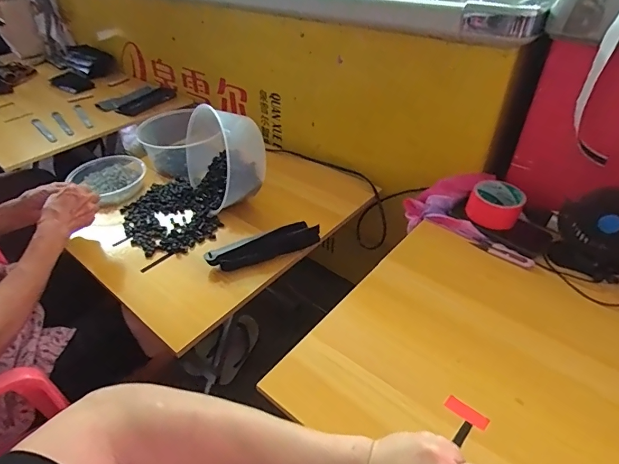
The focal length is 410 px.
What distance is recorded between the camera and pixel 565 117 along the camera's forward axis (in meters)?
0.749

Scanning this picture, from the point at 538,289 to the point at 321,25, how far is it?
2.411ft

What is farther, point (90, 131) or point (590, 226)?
point (90, 131)

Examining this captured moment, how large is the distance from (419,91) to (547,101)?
0.298 metres

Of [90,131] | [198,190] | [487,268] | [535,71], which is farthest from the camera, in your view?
[90,131]

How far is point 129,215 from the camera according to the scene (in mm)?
916

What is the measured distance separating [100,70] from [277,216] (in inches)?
47.36

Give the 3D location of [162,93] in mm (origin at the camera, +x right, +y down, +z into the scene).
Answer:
(-518, -486, 1401)

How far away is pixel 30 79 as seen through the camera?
1.613 m

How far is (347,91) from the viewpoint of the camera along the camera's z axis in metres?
1.047

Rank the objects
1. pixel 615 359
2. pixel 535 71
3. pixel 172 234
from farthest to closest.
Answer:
pixel 172 234 → pixel 535 71 → pixel 615 359

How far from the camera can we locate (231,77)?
124.4 centimetres

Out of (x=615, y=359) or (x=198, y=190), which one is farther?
(x=198, y=190)

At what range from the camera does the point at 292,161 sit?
991mm

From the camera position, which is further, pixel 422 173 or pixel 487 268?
pixel 422 173

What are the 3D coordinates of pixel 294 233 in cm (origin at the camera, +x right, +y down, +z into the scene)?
(-3.0, 0.2, 79.3)

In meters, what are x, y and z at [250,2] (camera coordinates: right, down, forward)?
(-0.155, -0.594, 1.057)

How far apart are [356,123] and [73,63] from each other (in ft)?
4.224

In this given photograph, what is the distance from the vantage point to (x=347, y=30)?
0.969 meters

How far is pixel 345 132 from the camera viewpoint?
1.091 m

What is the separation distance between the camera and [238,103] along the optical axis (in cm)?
127.3

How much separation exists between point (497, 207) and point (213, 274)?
0.533 meters

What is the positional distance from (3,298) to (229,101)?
2.999 ft
